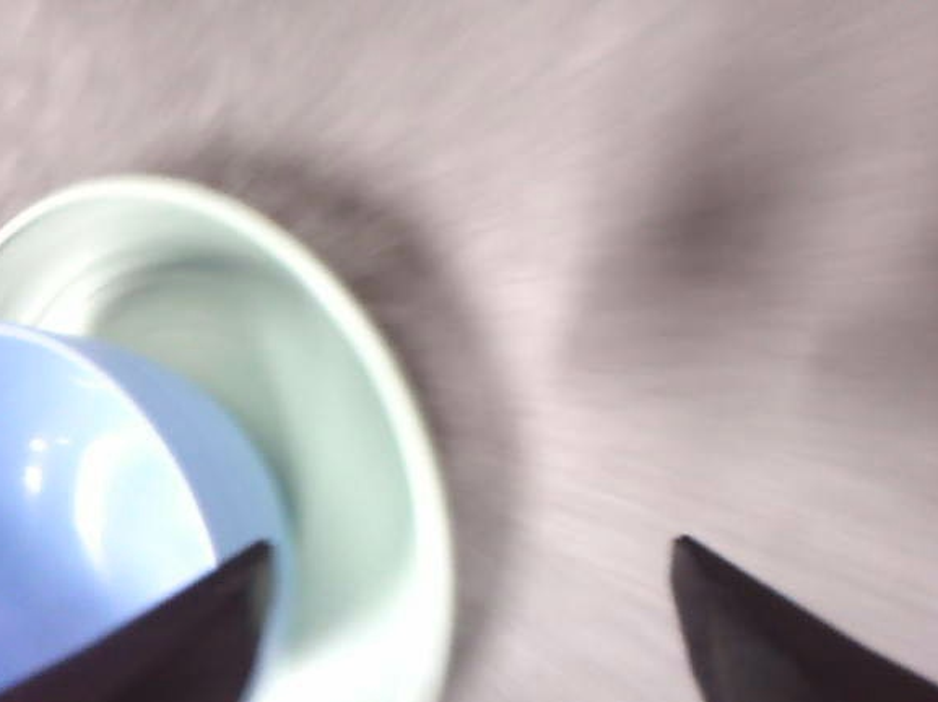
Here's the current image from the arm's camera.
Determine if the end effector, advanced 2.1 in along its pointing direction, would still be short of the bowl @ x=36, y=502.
yes
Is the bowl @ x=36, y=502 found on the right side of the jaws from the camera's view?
no
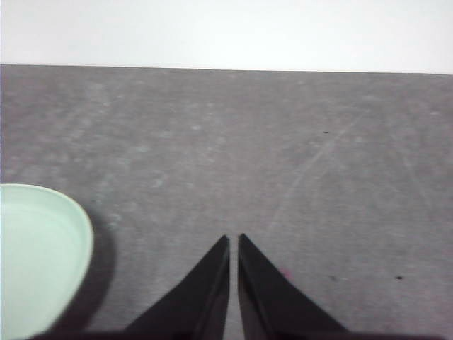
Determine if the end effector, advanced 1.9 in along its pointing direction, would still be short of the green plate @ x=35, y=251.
yes
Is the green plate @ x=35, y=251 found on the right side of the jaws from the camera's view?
no
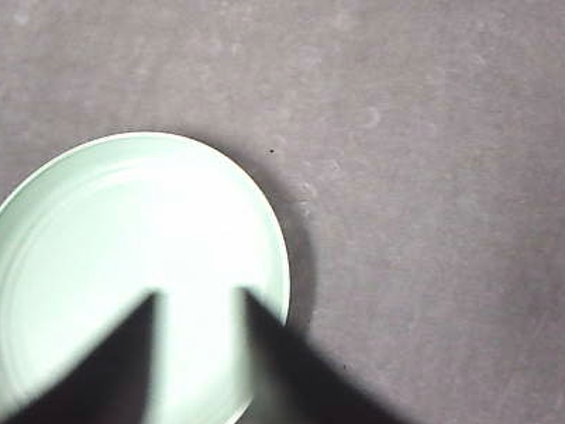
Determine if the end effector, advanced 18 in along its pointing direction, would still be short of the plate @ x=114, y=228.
no
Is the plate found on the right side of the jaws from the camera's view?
no
